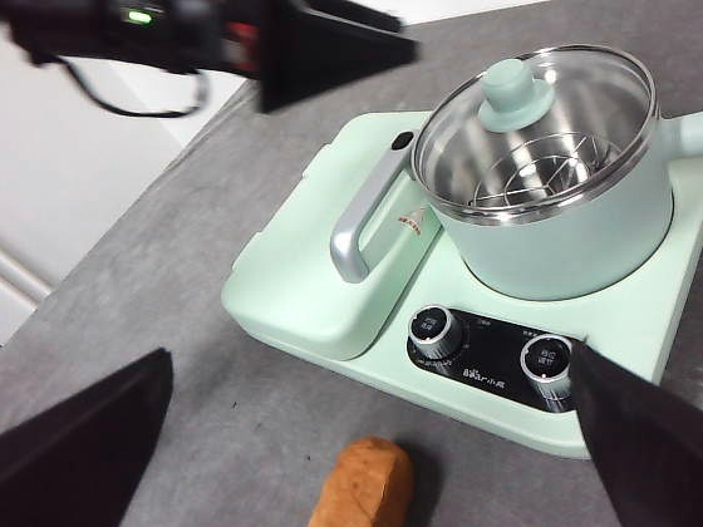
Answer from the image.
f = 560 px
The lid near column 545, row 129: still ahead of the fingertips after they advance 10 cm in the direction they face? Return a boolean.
true

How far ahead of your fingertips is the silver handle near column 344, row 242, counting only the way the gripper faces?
It's 28.7 cm.

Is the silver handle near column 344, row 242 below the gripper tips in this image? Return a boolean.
False.

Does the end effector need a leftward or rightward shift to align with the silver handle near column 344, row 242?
Left, that's it.

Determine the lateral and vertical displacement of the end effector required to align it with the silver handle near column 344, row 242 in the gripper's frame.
You'd move 2.0 cm to the left and 9.1 cm down.

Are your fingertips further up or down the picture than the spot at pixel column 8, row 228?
In the picture, the fingertips appear further down.

